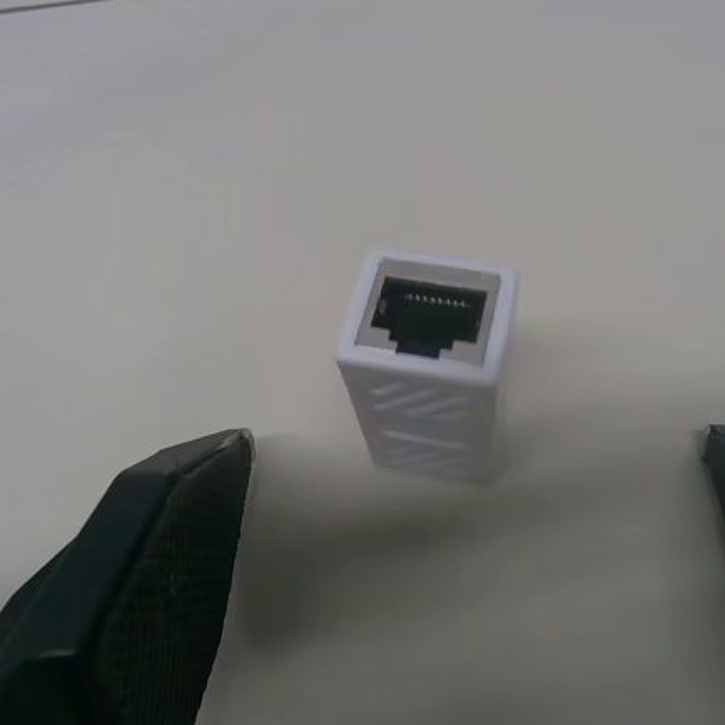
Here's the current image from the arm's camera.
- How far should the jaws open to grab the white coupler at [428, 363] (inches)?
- roughly 0.8 inches
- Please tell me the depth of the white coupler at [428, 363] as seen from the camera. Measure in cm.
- roughly 7.7 centimeters
